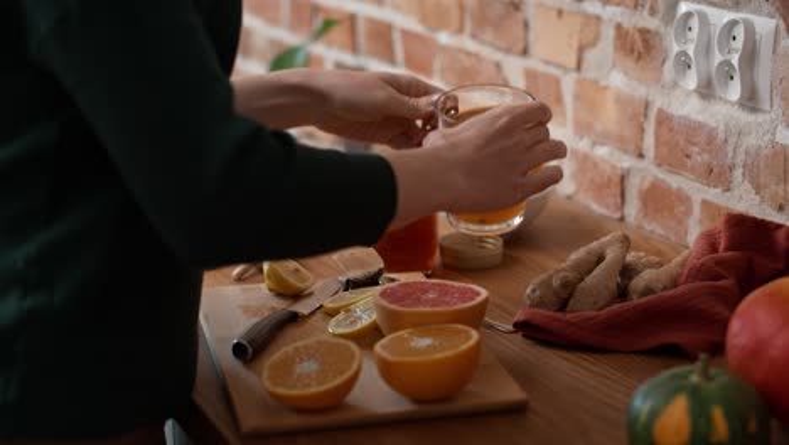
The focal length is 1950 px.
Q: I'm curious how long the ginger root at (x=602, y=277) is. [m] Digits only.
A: 0.14
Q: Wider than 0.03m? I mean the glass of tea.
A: Yep
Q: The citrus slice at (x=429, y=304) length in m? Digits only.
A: 0.09
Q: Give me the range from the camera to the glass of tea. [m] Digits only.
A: 1.64
